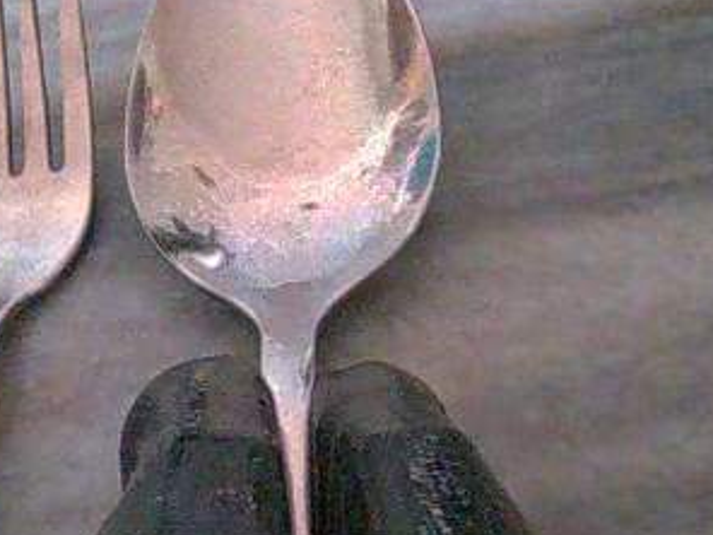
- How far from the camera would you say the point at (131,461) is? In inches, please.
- Roughly 3.6 in.
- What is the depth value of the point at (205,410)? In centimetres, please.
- 8.9 cm, roughly.
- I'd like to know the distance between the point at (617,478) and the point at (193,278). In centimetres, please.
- It comes to 5.2 cm.
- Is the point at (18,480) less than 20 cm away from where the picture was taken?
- Yes
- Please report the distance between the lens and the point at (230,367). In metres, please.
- I'd estimate 0.104 m.
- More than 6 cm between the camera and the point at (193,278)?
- Yes
